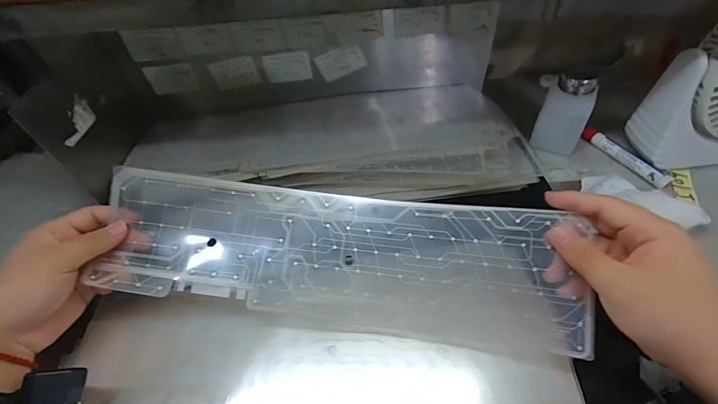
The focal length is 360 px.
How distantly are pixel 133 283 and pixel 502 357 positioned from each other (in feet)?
1.038

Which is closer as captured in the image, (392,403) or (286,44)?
(392,403)

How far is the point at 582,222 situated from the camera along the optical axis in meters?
0.282

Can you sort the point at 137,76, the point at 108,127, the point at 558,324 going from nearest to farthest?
1. the point at 558,324
2. the point at 108,127
3. the point at 137,76

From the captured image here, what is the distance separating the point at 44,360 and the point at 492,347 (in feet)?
1.236

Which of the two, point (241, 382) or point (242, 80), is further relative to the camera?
point (242, 80)

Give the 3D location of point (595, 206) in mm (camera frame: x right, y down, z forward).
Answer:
(176, 4, 266)

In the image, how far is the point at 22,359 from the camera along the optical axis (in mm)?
276

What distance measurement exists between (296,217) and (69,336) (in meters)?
0.236

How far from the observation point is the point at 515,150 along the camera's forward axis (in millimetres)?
446

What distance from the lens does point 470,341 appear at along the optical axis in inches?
11.78

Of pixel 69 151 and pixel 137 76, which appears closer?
pixel 69 151

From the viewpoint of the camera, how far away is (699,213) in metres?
0.352

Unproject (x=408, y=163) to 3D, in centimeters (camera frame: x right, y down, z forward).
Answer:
(5.5, -4.2, 39.7)

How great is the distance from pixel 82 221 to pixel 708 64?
0.606 meters

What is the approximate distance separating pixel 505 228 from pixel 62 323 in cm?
38.5

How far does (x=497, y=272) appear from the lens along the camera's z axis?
29.6 centimetres

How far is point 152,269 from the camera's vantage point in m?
0.315

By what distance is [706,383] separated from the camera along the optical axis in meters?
0.216

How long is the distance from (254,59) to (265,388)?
380mm

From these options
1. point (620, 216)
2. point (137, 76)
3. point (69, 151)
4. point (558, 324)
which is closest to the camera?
point (620, 216)

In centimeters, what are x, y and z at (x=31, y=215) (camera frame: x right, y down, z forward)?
(-35.2, 1.4, 38.3)

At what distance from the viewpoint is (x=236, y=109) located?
0.517 meters
